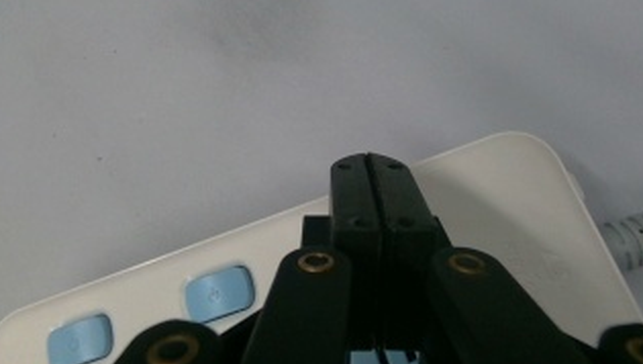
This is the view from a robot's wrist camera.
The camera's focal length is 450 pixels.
Input: Work out how far pixel x=339, y=68 is from the camera's viewpoint. No need to be exact.
Output: about 156 mm
Input: Camera-to-pixel x=345, y=3 range? No need to be exact.
Output: about 162 mm
Input: By how much does the camera's distance to pixel x=147, y=48 exceed its distance to pixel x=566, y=195? No need to be exact.
Output: about 74 mm
Input: how far away is pixel x=180, y=64 from pixel x=345, y=3
No need to be exact.
Output: about 69 mm
Input: distance from pixel x=482, y=150 to pixel x=184, y=283? No need to be exact.
Output: about 86 mm
Input: Next: pixel x=184, y=283 or pixel x=180, y=64, which is closer to the camera?
Output: pixel x=184, y=283
